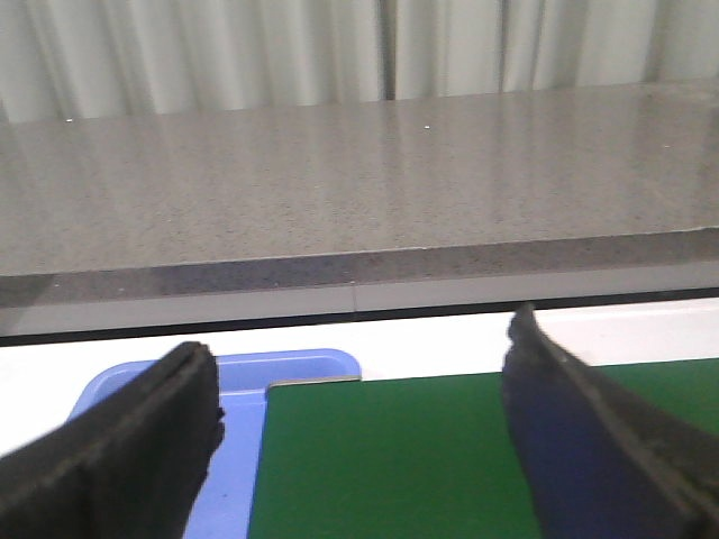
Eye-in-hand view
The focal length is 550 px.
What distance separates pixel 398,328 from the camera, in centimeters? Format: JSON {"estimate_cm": 62.0}
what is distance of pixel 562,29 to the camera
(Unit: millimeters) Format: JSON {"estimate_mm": 1117}
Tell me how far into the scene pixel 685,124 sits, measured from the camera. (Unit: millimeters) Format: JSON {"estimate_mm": 901}
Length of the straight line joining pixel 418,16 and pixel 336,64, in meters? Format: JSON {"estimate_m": 0.184}
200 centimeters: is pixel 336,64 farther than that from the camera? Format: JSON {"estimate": false}
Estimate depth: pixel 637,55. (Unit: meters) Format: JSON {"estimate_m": 1.144}
